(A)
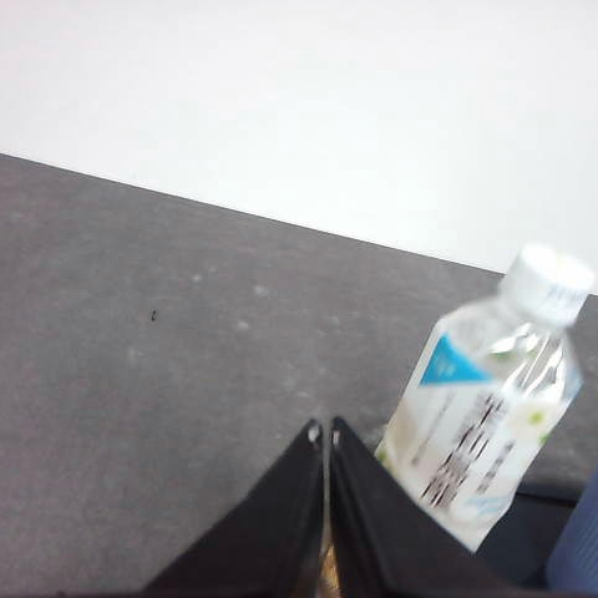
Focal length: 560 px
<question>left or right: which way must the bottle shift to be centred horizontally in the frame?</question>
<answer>Left</answer>
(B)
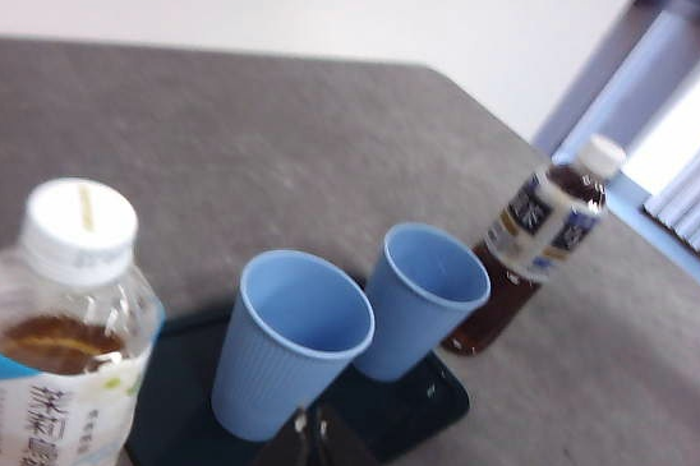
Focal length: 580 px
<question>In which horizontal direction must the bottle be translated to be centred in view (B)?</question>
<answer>Right</answer>
